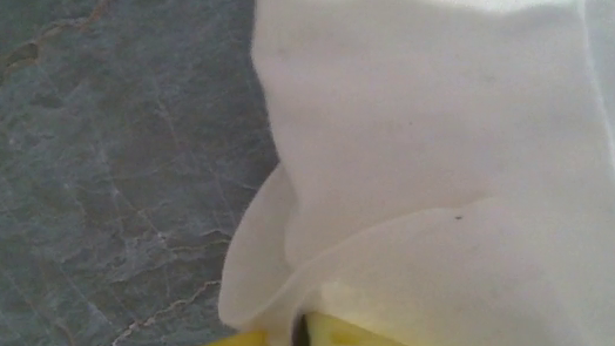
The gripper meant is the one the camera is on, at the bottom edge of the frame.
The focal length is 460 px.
- Fingers up or down in cam image for the cloth @ (470, 162): Up
- distance from camera to the cloth @ (470, 162): 10.5 centimetres
- the cloth @ (470, 162) offset from gripper (L/R): 4.2 centimetres right
